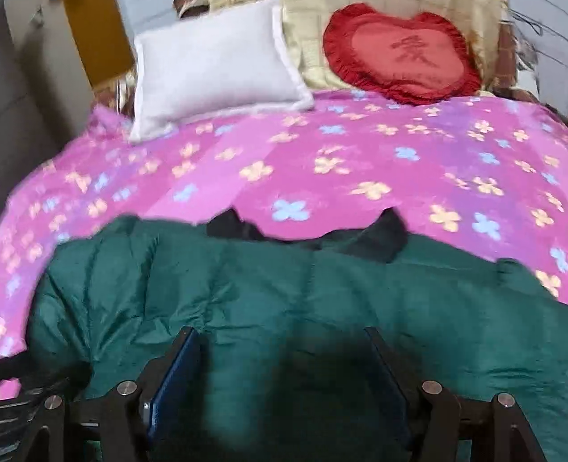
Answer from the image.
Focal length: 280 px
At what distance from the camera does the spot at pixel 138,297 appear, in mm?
154 millimeters
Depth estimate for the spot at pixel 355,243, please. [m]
0.196 meters
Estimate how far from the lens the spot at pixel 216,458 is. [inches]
3.4 inches
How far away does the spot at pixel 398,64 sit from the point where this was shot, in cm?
58.7 centimeters
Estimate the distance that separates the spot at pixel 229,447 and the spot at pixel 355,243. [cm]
15.4 centimeters
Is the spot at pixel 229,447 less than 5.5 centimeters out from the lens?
nope
